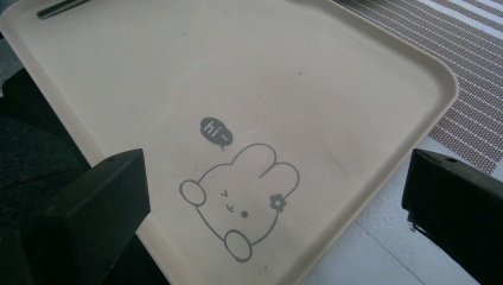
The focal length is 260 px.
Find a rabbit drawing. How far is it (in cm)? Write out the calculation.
Pixel: (240, 198)
Edge pixels: (208, 227), (288, 163)
Size in the image = √((288 − 208)² + (227 − 163)²) = 102 px
Physical size ≈ 7.1 cm
Depth = focal length × physical size ÷ size in the image = 260 × 7.1 ÷ 102 = 18.1 cm
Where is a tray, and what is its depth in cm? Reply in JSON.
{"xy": [297, 71], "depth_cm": 23.0}
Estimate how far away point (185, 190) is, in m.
0.180
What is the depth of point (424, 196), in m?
0.085
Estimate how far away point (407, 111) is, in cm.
20.7
